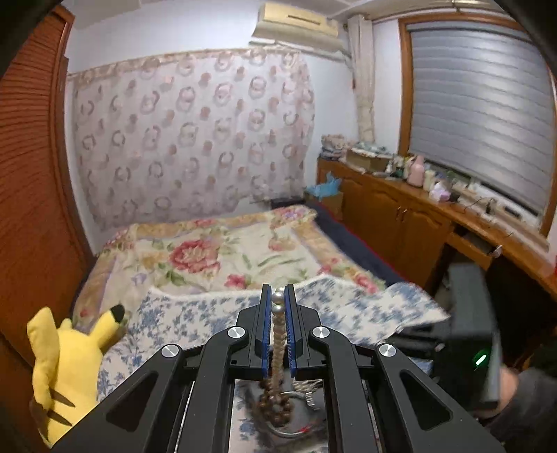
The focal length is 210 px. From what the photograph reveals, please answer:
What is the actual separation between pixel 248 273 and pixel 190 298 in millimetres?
279

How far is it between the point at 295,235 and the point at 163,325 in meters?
0.821

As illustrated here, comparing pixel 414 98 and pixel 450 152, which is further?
pixel 414 98

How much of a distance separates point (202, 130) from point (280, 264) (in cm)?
139.7

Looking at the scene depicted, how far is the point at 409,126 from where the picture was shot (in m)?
1.479

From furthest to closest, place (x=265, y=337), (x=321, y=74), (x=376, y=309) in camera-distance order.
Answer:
1. (x=321, y=74)
2. (x=376, y=309)
3. (x=265, y=337)

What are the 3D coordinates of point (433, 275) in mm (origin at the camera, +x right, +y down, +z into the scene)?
(1083, 264, 1189)

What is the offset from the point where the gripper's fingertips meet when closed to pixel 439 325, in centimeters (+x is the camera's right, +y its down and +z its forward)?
(16.6, 5.6, 2.9)

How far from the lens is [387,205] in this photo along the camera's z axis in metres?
1.440

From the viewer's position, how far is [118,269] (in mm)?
789

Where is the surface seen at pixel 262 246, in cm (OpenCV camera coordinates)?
(-8.0, 4.6, 109.7)

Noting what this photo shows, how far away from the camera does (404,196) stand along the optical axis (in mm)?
1292

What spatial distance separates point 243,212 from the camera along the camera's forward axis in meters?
2.155

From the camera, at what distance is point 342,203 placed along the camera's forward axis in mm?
1895

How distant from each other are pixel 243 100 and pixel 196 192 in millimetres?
948

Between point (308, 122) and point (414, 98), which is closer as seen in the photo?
point (414, 98)

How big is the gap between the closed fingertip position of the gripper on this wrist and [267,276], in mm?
774

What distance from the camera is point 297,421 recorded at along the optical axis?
205 mm

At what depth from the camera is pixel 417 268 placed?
4.167ft

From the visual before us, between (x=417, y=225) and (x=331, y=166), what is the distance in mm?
1068

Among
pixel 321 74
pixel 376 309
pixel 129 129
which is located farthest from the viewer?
pixel 321 74

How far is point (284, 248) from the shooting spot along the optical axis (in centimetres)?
107.5

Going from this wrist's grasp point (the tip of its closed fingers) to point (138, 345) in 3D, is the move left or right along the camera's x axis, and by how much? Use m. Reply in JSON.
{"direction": "left", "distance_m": 0.389}

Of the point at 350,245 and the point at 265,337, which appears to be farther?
the point at 350,245

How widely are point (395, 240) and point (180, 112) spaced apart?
2008 mm

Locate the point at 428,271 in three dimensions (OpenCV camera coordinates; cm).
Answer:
(101.7, 23.1, 118.2)

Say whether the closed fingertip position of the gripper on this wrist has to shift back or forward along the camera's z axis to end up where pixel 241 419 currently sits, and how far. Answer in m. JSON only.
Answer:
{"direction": "forward", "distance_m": 0.075}
